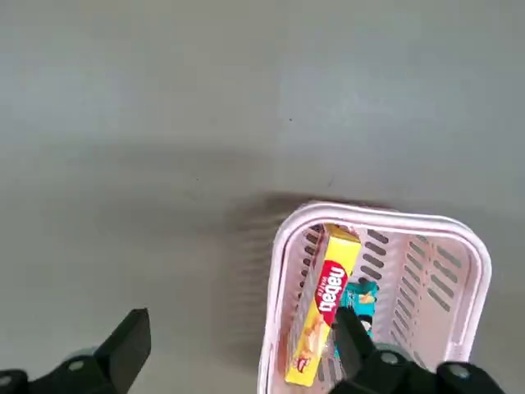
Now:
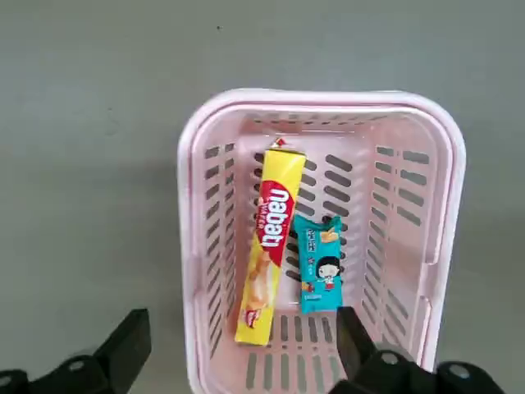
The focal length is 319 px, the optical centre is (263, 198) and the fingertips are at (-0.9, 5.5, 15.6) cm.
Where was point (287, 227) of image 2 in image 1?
[339, 297]
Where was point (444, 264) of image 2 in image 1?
[467, 346]
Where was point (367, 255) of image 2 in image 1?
[395, 314]
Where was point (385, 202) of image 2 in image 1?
[417, 278]
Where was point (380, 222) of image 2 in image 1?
[410, 293]
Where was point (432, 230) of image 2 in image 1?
[459, 319]
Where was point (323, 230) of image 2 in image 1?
[362, 293]
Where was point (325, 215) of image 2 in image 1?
[361, 277]
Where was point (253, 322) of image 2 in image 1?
[303, 368]
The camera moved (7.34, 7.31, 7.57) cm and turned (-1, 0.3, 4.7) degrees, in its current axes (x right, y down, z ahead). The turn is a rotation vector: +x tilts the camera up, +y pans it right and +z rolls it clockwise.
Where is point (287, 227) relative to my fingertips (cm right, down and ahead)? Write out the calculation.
In image 1: (339, 297)
Lens distortion: small
With the camera's turn undone = (339, 297) rotated by (1, -0.3, -4.7) degrees = (344, 284)
Disparity in x = 344 − 287 = 57 px
Pixels from centre = 344 − 263 = 81 px
Depth = (focal length × move right − pixels from centre × move ahead) / disparity = (319 × 7.34 − 81 × 7.57) / 57 = (2341.46 − 613.17) / 57 = 1728.29 / 57 = 30.3 cm
Right of the camera = (x − centre x) × depth / focal length = (287 − 263) × 30.3 / 319 = 2.3 cm
Down from the camera = (y − centre y) × depth / focal length = (227 − 198) × 30.3 / 319 = 2.8 cm
Offset = (right, down, depth) − fingertips = (2.3, 2.8, 30.3) − (-0.9, 5.5, 15.6) = (3.2, -2.7, 14.7) cm
Between the fingers? no
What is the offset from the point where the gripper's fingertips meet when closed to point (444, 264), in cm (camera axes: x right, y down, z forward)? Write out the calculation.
In image 1: (467, 346)
Lens distortion: small
With the camera's turn undone = (467, 346) rotated by (1, -0.3, -4.7) degrees = (474, 322)
Disparity in y = 322 − 264 = 58 px
Pixels from centre = 322 − 198 = 124 px
Depth = (focal length × move down − pixels from centre × move ahead) / disparity = (319 × 7.31 − 124 × 7.57) / 58 = (2331.89 − 938.68) / 58 = 1393.21 / 58 = 24.0 cm
Right of the camera = (x − centre x) × depth / focal length = (444 − 263) × 24.0 / 319 = 13.6 cm
Down from the camera = (y − centre y) × depth / focal length = (264 − 198) × 24.0 / 319 = 5.0 cm
Offset = (right, down, depth) − fingertips = (13.6, 5.0, 24.0) − (-0.9, 5.5, 15.6) = (14.5, -0.5, 8.4) cm
Between the fingers? no
